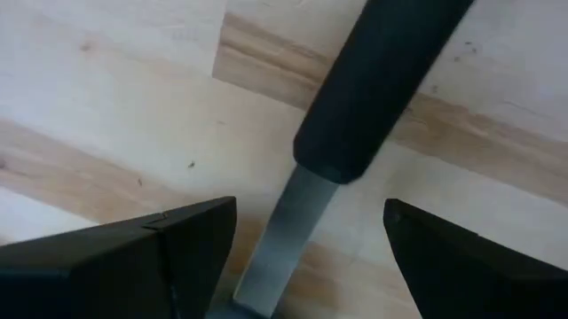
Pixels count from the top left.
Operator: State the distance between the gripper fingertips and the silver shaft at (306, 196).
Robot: 0.6 centimeters.
